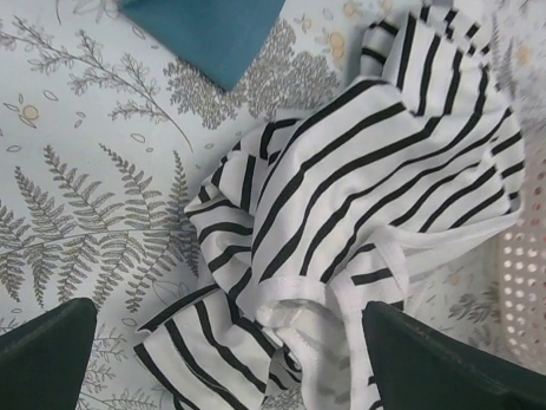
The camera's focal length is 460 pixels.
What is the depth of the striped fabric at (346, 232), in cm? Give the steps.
Actual size ~ 11.7 cm
Opposite edges: (232, 150), (410, 279)
Size in pixels = sqrt((410 - 232)**2 + (279 - 150)**2) = 220 px
Distance from the camera = focal length * actual size / size in pixels = 460 * 11.7 / 220 = 24.5 cm
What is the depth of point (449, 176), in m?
0.287
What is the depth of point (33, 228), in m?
0.254
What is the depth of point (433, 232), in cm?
29.6
